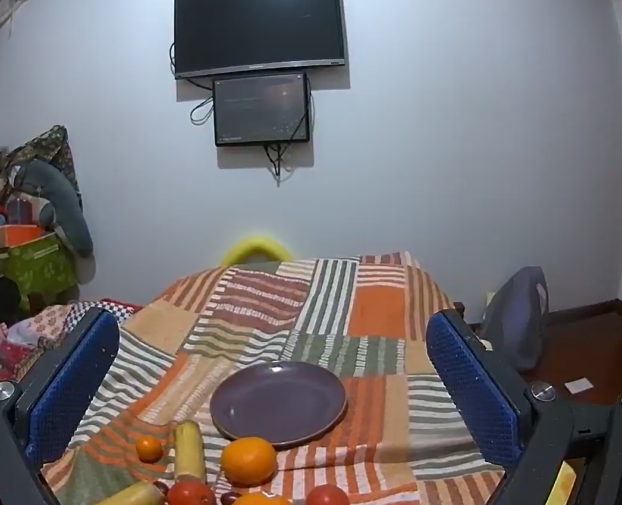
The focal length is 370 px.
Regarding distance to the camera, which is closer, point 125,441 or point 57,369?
point 57,369

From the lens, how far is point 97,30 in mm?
1333

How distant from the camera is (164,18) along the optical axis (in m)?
1.326

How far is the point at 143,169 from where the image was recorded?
152.2 centimetres

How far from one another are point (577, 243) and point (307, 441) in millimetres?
1835

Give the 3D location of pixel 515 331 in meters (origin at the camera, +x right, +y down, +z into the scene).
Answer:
(0.869, 0.350, 1.361)

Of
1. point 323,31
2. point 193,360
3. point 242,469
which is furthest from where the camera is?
point 323,31

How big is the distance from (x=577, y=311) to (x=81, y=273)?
273.0 centimetres

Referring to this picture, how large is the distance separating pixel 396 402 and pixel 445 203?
1.214 metres

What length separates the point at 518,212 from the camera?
5.031 feet

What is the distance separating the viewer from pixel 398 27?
132.7 cm

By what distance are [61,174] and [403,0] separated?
1779mm

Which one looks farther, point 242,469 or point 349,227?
point 349,227

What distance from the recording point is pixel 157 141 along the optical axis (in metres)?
1.487

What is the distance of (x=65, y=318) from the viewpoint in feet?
3.221

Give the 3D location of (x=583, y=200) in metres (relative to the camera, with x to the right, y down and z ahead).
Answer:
(1.419, -0.214, 1.505)

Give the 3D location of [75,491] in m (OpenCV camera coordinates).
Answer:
(-0.246, 0.280, 0.282)

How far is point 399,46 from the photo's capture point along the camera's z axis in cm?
135.1

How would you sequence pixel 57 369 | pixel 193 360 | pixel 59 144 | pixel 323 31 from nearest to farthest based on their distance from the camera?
pixel 57 369 → pixel 193 360 → pixel 323 31 → pixel 59 144

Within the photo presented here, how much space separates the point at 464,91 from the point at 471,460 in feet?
4.823

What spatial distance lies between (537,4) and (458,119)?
2.674ft

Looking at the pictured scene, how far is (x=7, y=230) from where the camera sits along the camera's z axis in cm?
115.4

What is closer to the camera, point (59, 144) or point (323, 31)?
point (323, 31)
